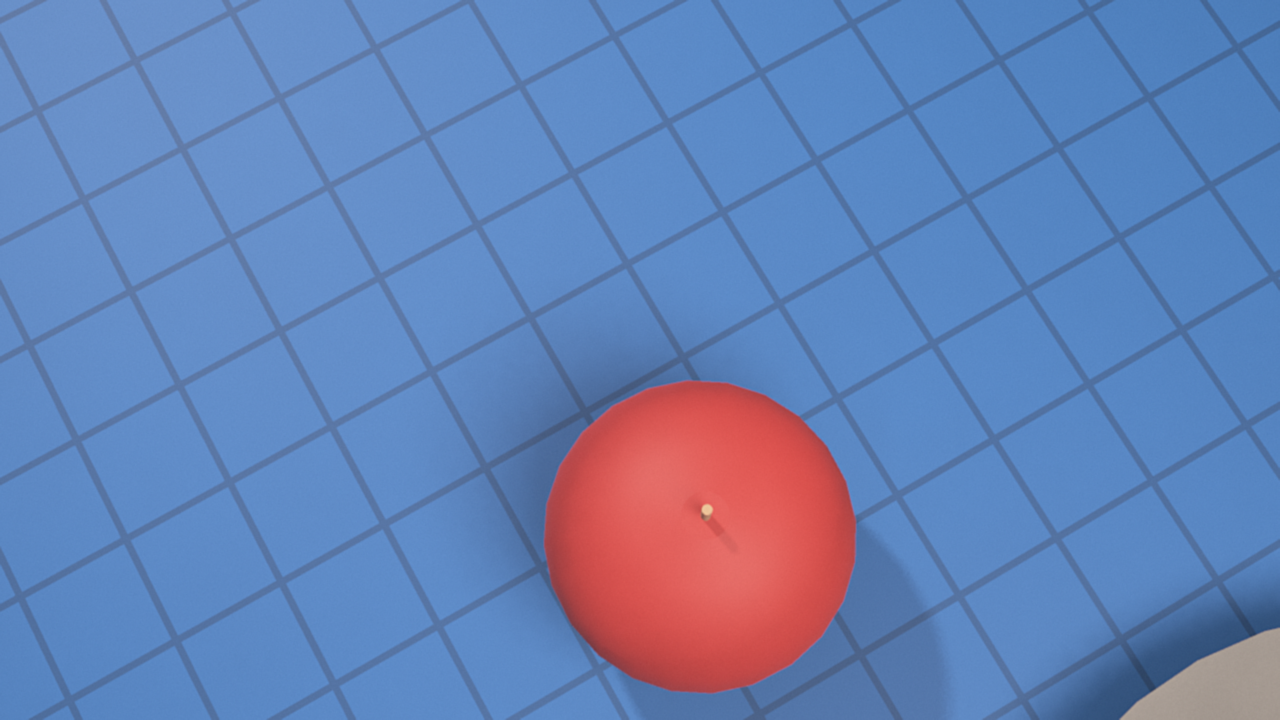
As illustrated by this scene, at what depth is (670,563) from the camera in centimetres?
37.6

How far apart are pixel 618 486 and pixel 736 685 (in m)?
0.061

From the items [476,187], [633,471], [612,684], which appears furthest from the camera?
[476,187]

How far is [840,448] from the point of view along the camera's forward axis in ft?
1.500

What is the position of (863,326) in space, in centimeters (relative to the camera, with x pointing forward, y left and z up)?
(46.6, -6.7, 1.0)

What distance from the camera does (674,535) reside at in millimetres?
376

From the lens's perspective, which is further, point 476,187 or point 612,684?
point 476,187

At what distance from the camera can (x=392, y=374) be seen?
462mm

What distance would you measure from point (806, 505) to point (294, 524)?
0.515 feet

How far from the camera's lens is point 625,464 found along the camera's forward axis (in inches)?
15.17

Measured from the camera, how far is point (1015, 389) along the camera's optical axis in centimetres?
46.1

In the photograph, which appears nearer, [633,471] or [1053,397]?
[633,471]

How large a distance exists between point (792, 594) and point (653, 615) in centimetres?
3.4

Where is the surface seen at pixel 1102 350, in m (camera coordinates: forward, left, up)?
(0.464, -0.138, 0.003)

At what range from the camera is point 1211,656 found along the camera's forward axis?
0.419 meters

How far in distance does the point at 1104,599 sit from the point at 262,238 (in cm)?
27.0

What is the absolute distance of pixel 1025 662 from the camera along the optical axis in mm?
443

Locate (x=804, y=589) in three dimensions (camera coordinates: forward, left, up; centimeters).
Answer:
(38.3, -4.0, -5.6)

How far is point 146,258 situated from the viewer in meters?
0.471

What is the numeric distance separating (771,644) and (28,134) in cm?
27.8

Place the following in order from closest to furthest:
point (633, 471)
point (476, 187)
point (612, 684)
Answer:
1. point (633, 471)
2. point (612, 684)
3. point (476, 187)

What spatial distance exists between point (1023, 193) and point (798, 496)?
0.483ft
